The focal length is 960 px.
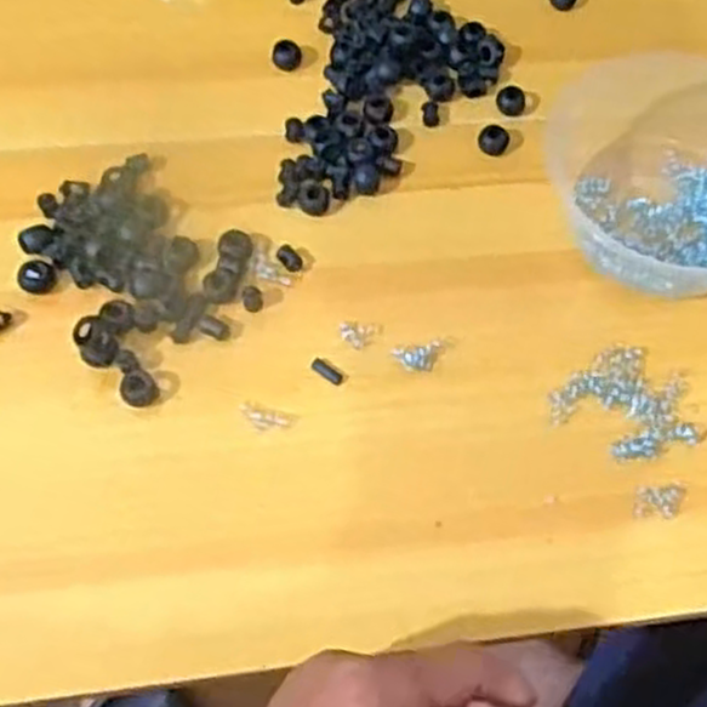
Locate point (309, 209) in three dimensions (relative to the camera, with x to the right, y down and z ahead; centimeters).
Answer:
(-2.2, -7.6, 51.3)

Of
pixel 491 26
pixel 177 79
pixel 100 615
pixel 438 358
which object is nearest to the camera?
pixel 100 615

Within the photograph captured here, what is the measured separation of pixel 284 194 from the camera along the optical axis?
0.516m

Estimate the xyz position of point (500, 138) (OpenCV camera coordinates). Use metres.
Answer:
(0.082, -0.119, 0.526)

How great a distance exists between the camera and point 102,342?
0.471 metres

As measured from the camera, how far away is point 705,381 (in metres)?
0.473

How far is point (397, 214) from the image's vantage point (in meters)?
0.516

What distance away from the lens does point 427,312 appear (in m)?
0.488

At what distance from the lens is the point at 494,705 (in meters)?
0.367

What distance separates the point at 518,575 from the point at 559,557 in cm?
2.1

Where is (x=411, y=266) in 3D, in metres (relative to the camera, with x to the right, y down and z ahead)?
(0.031, -0.046, 0.502)

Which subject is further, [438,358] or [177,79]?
[177,79]

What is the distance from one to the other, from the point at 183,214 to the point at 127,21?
22.4 cm

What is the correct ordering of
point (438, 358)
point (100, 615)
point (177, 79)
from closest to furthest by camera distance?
point (100, 615) → point (438, 358) → point (177, 79)

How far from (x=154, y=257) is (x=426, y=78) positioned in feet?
0.613

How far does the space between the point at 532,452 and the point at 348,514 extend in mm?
92

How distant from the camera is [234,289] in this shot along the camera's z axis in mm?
490

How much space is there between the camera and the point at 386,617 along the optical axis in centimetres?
43.0

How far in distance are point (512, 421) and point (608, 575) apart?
85 millimetres

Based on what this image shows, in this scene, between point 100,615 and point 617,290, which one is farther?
point 617,290

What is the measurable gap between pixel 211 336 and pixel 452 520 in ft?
0.487

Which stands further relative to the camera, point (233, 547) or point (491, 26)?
point (491, 26)

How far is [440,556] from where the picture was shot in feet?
1.436
